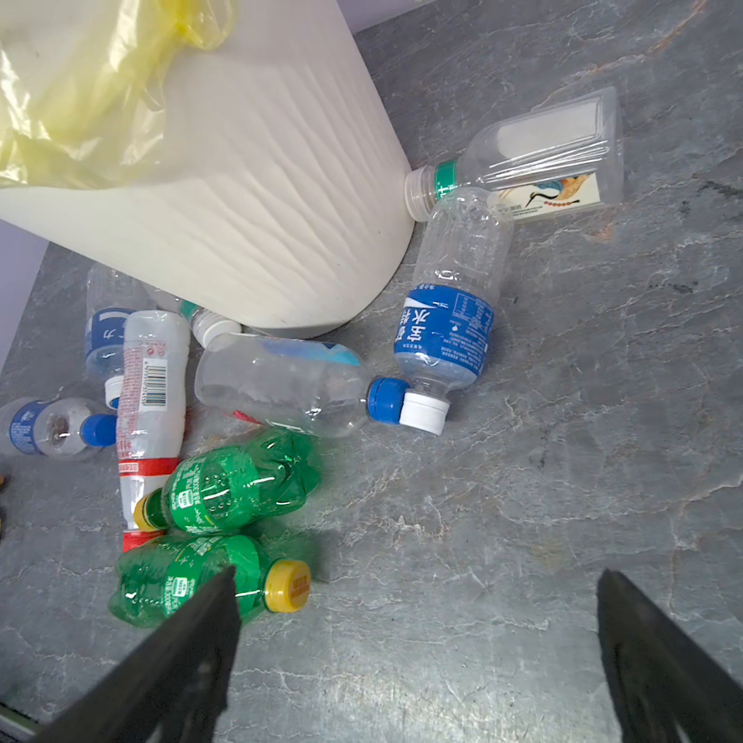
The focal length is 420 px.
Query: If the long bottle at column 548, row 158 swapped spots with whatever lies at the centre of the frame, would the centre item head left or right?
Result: right
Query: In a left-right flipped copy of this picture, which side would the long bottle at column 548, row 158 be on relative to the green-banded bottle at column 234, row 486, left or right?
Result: left
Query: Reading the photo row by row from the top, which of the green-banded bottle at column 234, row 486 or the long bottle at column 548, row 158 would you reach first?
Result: the long bottle
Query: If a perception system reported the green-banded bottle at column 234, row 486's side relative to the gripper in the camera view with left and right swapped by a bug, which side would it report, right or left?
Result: right
